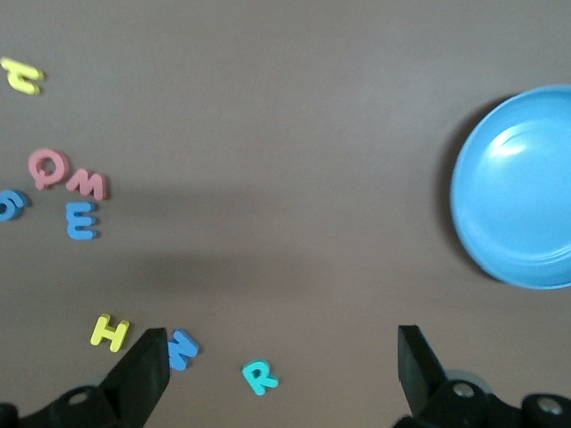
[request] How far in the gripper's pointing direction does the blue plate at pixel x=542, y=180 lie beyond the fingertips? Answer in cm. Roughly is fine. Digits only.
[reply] 23
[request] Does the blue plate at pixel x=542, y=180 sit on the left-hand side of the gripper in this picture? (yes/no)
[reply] No.
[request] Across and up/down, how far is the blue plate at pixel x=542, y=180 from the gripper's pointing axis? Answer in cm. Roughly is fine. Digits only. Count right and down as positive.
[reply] [25, -4]
